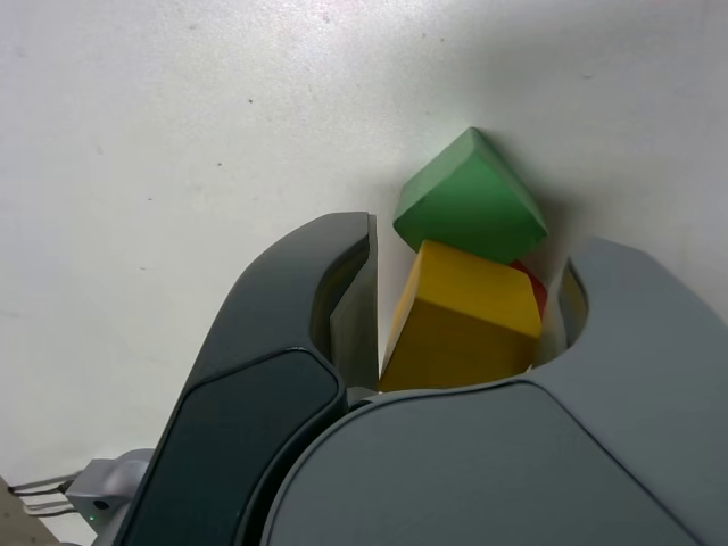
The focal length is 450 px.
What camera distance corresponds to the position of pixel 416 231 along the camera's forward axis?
15.7cm

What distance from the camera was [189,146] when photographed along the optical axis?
19.8 cm

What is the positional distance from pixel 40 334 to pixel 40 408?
0.259 feet

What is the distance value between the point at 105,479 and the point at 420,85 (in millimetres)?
341

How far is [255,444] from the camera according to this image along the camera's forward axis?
0.063 m

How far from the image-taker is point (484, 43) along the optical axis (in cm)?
15.8

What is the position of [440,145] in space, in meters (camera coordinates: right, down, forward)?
(0.032, -0.052, 0.178)

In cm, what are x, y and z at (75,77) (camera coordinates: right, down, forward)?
(-12.4, -8.5, 19.2)

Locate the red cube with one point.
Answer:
(539, 291)

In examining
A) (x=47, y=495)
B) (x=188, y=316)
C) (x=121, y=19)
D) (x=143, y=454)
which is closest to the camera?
(x=121, y=19)

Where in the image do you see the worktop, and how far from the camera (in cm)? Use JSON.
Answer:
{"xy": [147, 147], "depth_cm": 20.2}

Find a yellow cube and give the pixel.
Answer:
(461, 323)

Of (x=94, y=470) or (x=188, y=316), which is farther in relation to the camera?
(x=94, y=470)

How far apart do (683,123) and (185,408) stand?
0.186 metres

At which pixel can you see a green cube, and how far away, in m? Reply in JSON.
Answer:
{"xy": [473, 205], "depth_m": 0.148}

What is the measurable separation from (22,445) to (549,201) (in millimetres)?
424

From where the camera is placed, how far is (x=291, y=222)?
0.681 ft

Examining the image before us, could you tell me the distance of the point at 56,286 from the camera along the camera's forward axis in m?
0.257

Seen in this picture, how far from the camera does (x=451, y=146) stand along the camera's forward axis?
0.173 meters

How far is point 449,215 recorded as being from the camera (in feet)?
0.497

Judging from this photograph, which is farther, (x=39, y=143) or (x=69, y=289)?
(x=69, y=289)
